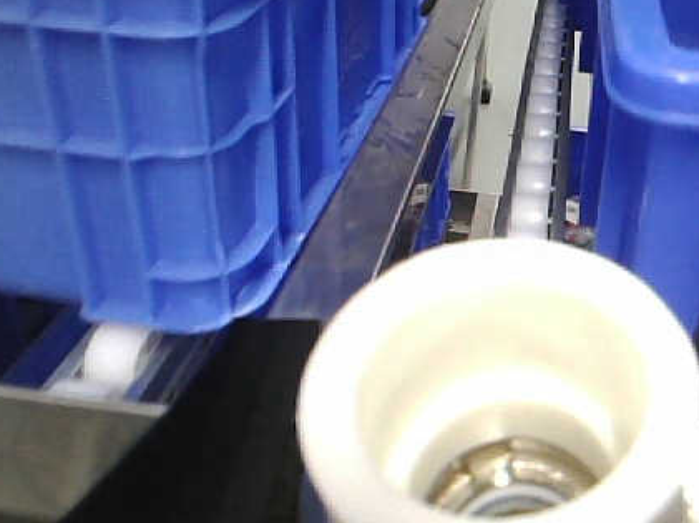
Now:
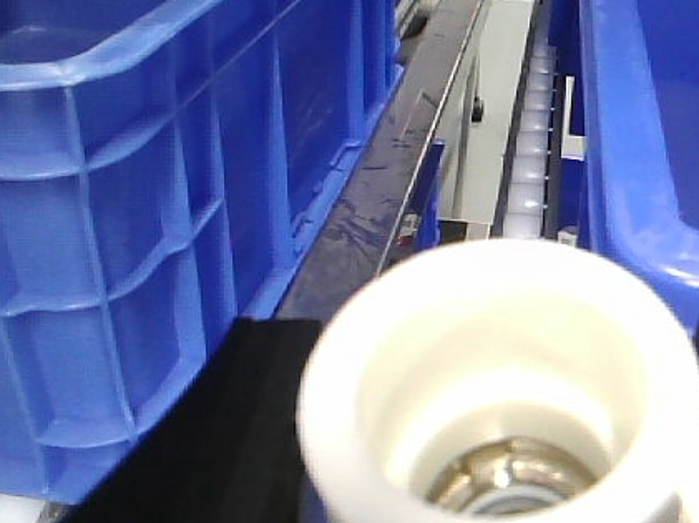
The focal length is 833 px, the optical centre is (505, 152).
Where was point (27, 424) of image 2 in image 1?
[139, 260]
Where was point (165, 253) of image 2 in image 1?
[251, 122]
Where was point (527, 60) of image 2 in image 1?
[537, 25]
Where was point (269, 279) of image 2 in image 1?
[320, 179]
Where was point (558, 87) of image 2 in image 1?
[567, 41]
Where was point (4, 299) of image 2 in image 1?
[131, 145]
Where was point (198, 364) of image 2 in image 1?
[271, 227]
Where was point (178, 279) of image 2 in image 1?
[259, 151]
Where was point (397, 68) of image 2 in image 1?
[421, 20]
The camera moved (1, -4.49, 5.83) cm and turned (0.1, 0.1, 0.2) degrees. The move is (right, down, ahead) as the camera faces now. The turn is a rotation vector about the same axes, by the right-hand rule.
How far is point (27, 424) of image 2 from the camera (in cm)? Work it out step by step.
Same point in image 1: (139, 260)
Lens distortion: too large to triangulate
Depth by eye ≈ 27.1 cm
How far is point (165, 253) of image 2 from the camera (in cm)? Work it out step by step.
Same point in image 1: (251, 122)
Lens distortion: small
Without the rotation = (251, 122) rotated by (-0.1, -0.1, -0.2) degrees = (249, 124)
Shift in y = 124 − 253 = -129 px
Pixels from centre = 124 − 152 = -28 px
Depth = (focal length × move down − pixels from centre × move ahead) / shift = (833 × (-4.49) − (-28) × 5.83) / (-129) = (-3740.17 − (-163.24)) / (-129) = -3576.93 / (-129) = 27.7 cm
